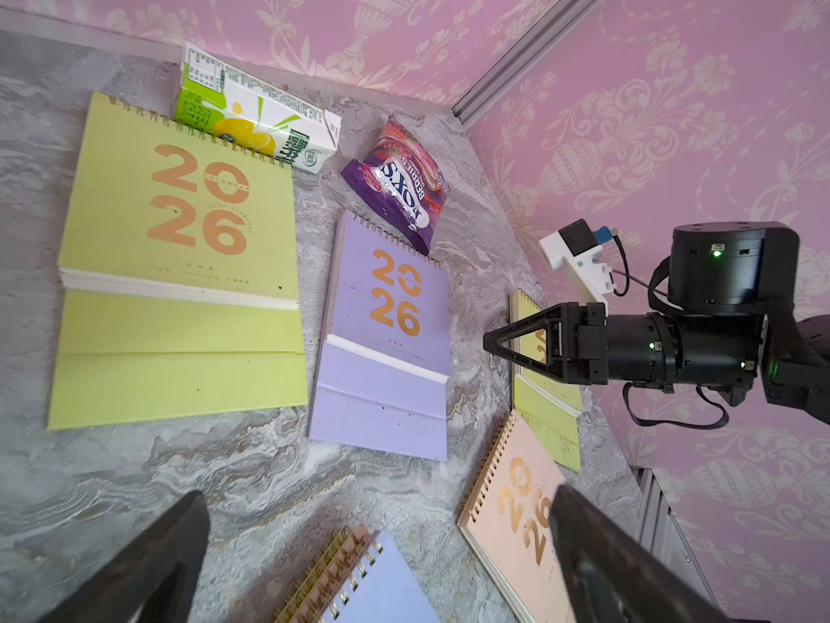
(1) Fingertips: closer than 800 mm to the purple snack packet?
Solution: yes
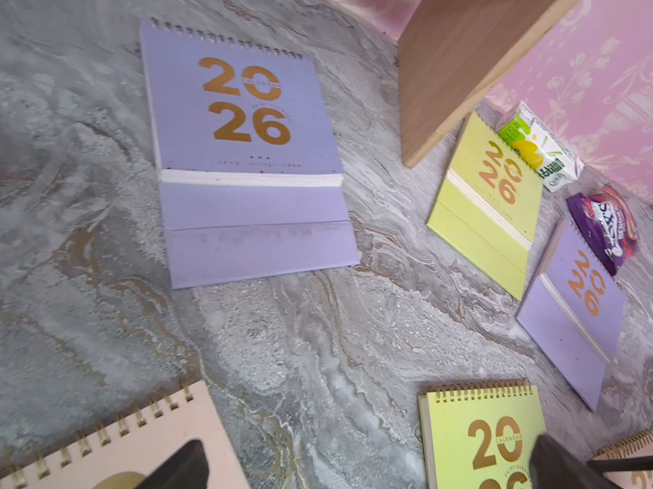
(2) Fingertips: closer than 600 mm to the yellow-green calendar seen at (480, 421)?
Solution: yes
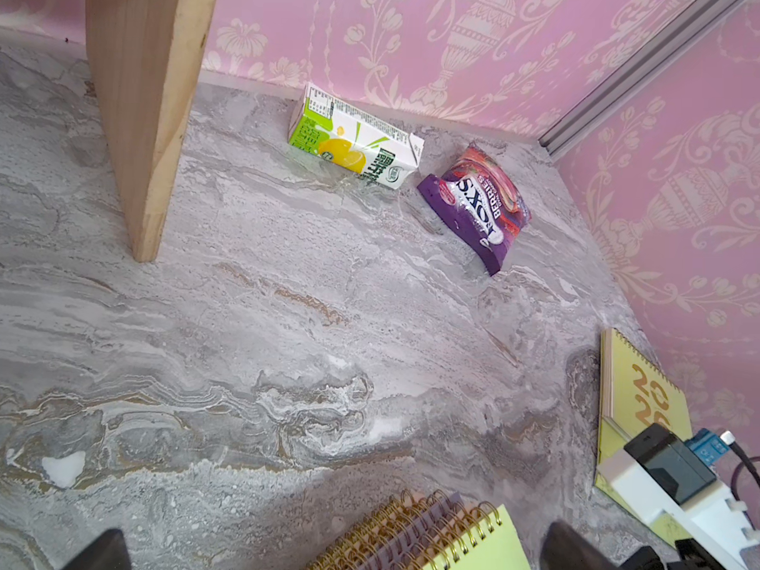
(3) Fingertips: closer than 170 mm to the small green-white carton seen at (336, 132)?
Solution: no
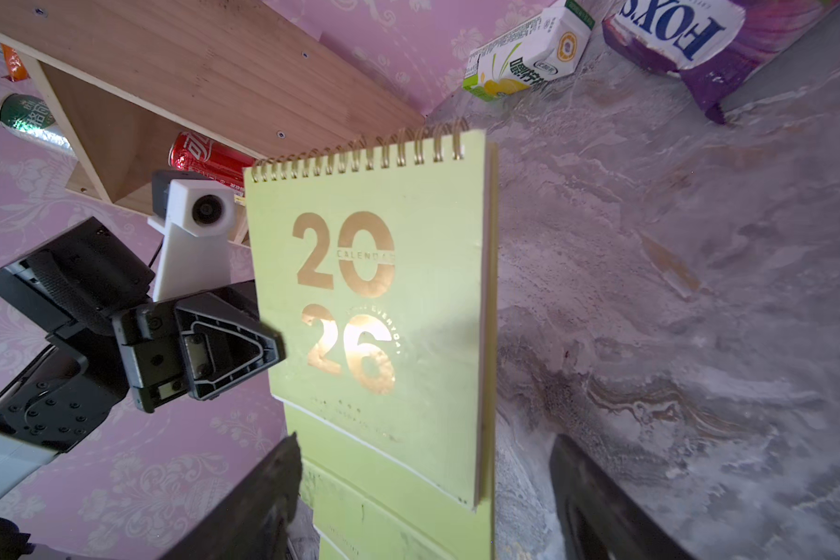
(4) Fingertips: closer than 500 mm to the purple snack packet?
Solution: yes
